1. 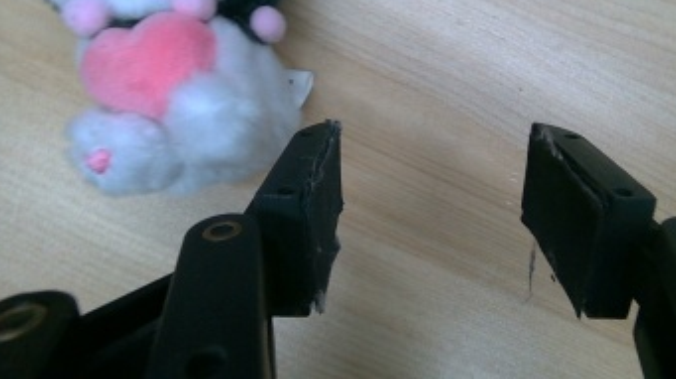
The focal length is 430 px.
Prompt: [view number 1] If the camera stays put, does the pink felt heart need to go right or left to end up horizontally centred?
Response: right

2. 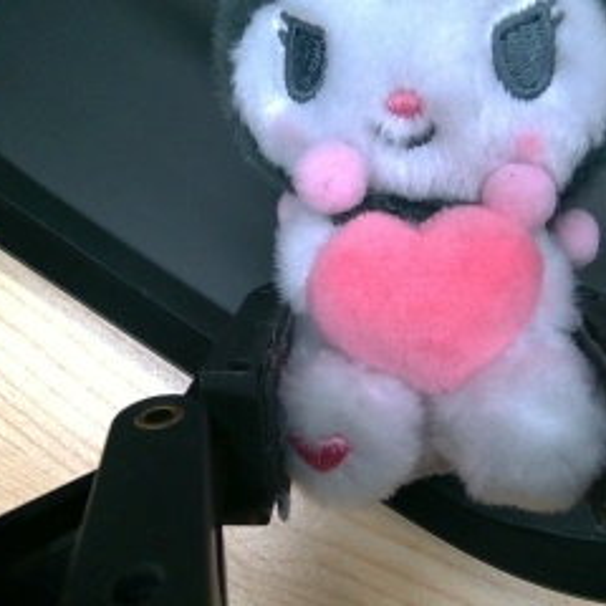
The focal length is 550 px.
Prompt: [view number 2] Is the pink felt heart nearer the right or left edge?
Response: right

